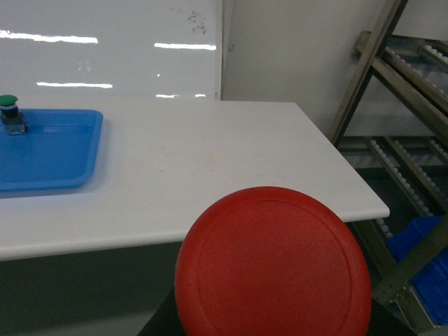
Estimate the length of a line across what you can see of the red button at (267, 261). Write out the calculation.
True size: about 4.3 cm
Edge pixels: (177, 261), (365, 261)
Size in the image = 365 - 177 = 188 px
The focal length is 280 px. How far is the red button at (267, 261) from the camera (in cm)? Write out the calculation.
Distance from the camera = focal length * true size / size in the image = 280 * 4.3 / 188 = 6.4 cm
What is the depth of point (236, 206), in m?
0.07
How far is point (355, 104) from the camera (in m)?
1.23
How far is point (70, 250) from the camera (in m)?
0.42
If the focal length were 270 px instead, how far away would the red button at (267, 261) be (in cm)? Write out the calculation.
Distance from the camera = focal length * true size / size in the image = 270 * 4.3 / 188 = 6.2 cm
